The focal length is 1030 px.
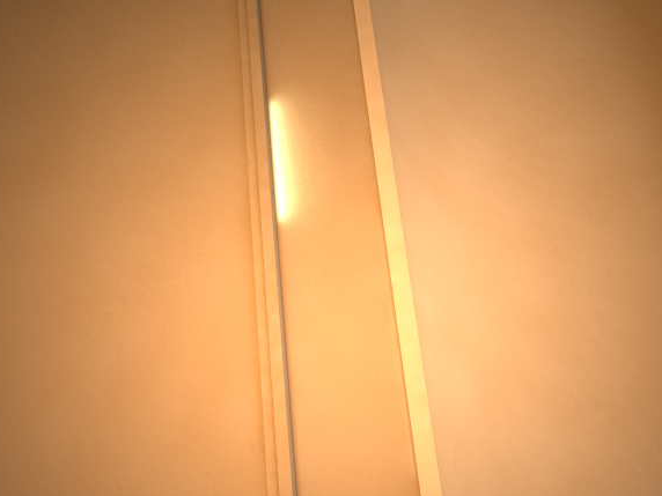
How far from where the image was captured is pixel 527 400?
1.64 meters

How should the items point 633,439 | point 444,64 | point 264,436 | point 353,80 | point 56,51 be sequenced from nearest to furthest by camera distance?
point 264,436
point 633,439
point 353,80
point 444,64
point 56,51

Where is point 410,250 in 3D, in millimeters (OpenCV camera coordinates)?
(124, 4, 1611)

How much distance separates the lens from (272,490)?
1.46 meters

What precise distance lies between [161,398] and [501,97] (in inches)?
35.7

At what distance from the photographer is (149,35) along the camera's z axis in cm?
210

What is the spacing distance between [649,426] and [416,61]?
792 mm

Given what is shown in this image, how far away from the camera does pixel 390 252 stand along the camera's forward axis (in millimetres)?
1601

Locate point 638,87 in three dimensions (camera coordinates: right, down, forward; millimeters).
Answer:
(604, -314, 2054)

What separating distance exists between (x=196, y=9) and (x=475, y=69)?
567 millimetres

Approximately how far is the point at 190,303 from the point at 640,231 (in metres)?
0.83

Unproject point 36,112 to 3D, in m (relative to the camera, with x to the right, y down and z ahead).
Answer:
(-0.59, -0.27, 2.08)

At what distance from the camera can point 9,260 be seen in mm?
1889

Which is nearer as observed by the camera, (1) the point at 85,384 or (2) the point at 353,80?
(1) the point at 85,384

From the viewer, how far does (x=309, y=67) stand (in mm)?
1886

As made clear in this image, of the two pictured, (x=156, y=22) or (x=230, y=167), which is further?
(x=156, y=22)

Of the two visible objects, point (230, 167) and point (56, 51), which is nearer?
point (230, 167)

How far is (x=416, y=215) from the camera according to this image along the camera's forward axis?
169 cm

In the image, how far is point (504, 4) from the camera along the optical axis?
220 centimetres

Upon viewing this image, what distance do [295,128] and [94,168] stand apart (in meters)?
0.41

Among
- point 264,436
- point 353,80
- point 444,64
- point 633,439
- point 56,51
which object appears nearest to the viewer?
point 264,436

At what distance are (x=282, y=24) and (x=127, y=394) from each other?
767 mm

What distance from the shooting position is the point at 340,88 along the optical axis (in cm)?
183
